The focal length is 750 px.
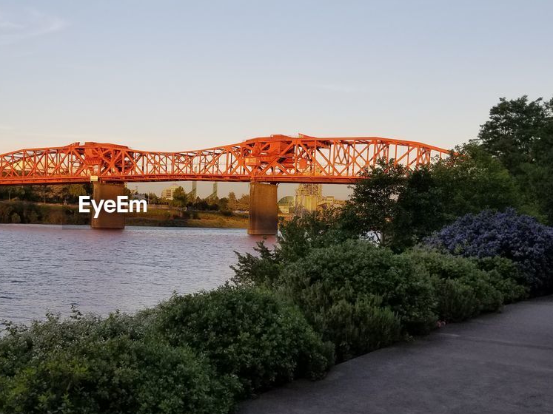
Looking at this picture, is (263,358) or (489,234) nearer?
(263,358)

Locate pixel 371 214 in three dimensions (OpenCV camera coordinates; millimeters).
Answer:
(2946, 220, 23865)

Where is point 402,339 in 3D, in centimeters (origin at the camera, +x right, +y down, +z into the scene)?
(178, 189, 1089)

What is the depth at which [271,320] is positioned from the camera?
804cm

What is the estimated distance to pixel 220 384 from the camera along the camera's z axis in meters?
6.84

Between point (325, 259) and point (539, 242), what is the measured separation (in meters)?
8.85

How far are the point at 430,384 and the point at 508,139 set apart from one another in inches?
2728

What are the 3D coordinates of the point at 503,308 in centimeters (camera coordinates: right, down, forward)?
(441, 200, 1518)

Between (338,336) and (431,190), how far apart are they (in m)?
15.5

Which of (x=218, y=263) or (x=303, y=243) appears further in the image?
(x=218, y=263)

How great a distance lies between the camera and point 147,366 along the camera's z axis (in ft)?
20.8

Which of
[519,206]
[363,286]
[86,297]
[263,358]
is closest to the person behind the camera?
[263,358]

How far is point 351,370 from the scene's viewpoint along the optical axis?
8.82 m

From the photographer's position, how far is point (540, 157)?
183 ft

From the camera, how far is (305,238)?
16.0m

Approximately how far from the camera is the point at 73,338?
806 centimetres

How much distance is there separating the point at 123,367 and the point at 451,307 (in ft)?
27.4

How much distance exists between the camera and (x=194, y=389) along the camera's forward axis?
6324 millimetres

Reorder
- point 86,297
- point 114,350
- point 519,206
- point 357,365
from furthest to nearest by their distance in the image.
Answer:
point 519,206 > point 86,297 > point 357,365 > point 114,350

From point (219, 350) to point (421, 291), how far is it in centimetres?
496

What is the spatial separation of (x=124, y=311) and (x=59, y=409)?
1673cm

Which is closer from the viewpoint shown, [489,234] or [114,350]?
[114,350]

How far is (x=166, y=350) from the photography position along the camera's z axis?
666 centimetres
